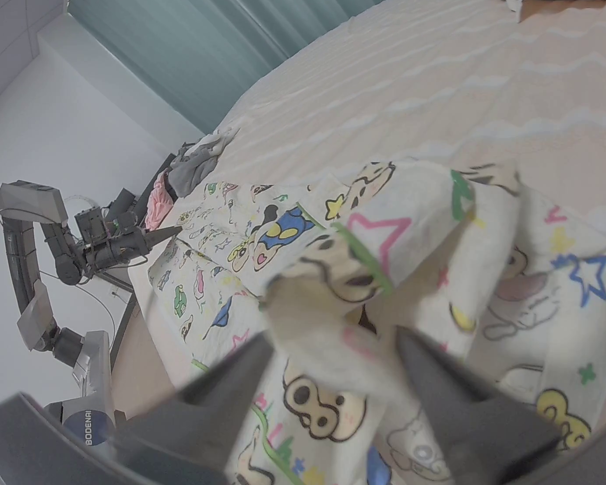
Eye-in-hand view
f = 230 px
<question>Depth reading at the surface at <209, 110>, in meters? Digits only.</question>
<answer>2.09</answer>
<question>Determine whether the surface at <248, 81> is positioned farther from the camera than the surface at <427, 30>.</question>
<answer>Yes</answer>
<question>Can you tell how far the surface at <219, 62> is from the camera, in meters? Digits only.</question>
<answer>1.49</answer>
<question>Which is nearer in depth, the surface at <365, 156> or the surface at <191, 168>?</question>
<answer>surface at <365, 156></answer>
